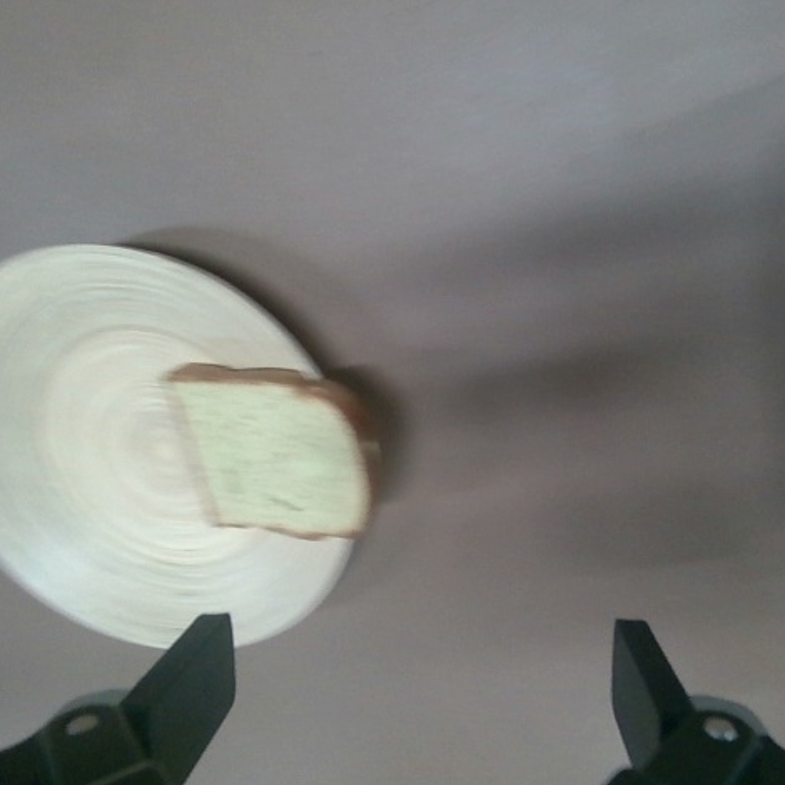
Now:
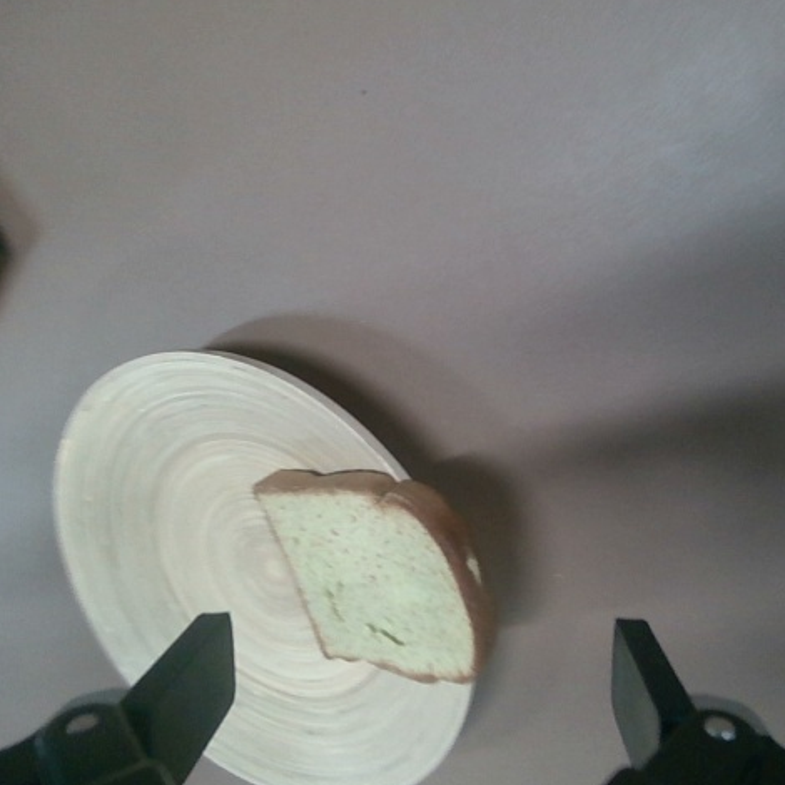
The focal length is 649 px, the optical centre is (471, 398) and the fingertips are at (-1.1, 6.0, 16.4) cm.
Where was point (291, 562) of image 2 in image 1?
[195, 443]
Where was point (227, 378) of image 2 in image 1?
[154, 276]
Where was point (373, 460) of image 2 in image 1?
[291, 360]
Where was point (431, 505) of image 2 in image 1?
[347, 399]
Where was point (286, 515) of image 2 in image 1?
[200, 401]
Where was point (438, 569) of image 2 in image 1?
[347, 448]
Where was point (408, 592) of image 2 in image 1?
[313, 466]
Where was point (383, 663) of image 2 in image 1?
[274, 527]
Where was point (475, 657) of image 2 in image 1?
[367, 516]
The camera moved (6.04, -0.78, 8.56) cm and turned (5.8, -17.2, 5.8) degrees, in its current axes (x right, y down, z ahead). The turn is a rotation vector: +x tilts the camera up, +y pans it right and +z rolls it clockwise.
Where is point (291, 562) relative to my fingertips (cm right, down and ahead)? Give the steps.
Match in image 1: (195, 443)
Lens distortion: small
With the camera's turn undone = (195, 443) rotated by (-5.8, 17.2, -5.8) degrees = (411, 521)
Disparity in x = 411 - 291 = 120 px
Pixels from centre = 411 - 471 = -60 px
Depth = (focal length * move right - pixels from centre * move ahead) / disparity = (649 * 6.04 - (-60) * 8.56) / 120 = (3919.96 - (-513.6)) / 120 = 4433.56 / 120 = 36.9 cm
Right of the camera = (x - centre x) * depth / focal length = (291 - 471) * 36.9 / 649 = -10.2 cm
Down from the camera = (y - centre y) * depth / focal length = (562 - 398) * 36.9 / 649 = 9.3 cm
Offset = (right, down, depth) - fingertips = (-10.2, 9.3, 36.9) - (-1.1, 6.0, 16.4) = (-9.1, 3.3, 20.5) cm
Is that point where the fingertips would close? no
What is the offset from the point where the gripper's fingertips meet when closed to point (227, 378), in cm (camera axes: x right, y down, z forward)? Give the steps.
Match in image 1: (154, 276)
Lens distortion: small
With the camera's turn undone = (154, 276) rotated by (-5.8, 17.2, -5.8) degrees = (366, 371)
Disparity in x = 366 - 227 = 139 px
Pixels from centre = 366 - 471 = -105 px
Depth = (focal length * move right - pixels from centre * move ahead) / disparity = (649 * 6.04 - (-105) * 8.56) / 139 = (3919.96 - (-898.8)) / 139 = 4818.76 / 139 = 34.7 cm
Right of the camera = (x - centre x) * depth / focal length = (227 - 471) * 34.7 / 649 = -13.0 cm
Down from the camera = (y - centre y) * depth / focal length = (378 - 398) * 34.7 / 649 = -1.1 cm
Offset = (right, down, depth) - fingertips = (-13.0, -1.1, 34.7) - (-1.1, 6.0, 16.4) = (-11.9, -7.1, 18.3) cm
Is that point where the fingertips would close? no
